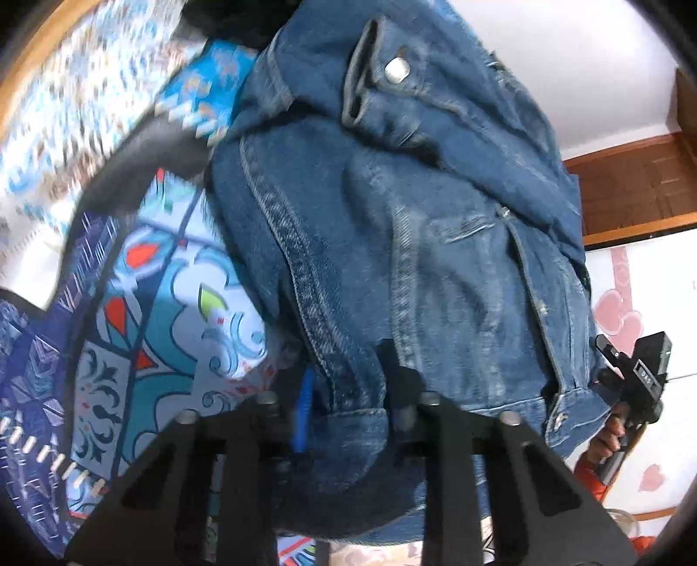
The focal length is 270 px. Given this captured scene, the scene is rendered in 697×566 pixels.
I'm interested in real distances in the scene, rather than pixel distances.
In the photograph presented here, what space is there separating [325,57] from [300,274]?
0.142m

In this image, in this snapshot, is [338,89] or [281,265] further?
[338,89]

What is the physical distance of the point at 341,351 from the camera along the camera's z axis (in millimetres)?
101

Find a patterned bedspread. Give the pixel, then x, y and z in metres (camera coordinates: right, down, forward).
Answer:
(144, 304), at (-0.099, 0.012, 0.102)

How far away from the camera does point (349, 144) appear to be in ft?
0.495

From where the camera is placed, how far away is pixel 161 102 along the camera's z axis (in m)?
0.104

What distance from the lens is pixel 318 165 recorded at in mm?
140

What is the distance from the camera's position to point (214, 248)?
0.130 meters

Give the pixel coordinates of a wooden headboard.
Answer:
(636, 186)

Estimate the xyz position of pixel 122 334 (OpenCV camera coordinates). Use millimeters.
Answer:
(-108, 26, 91)

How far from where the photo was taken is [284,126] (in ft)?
0.455

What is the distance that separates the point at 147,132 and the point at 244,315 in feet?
0.406

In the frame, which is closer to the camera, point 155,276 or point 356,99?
point 155,276

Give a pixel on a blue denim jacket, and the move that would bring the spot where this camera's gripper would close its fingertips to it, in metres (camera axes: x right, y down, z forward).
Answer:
(392,227), offset (0.023, -0.063, 0.006)

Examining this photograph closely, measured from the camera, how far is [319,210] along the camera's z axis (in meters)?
0.130

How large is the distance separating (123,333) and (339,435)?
0.358 feet

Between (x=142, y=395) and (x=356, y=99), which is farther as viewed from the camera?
(x=356, y=99)

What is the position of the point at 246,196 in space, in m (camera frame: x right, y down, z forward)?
(-0.051, -0.042, 0.122)

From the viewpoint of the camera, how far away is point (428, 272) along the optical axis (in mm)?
137

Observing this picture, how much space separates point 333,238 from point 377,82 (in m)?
0.112
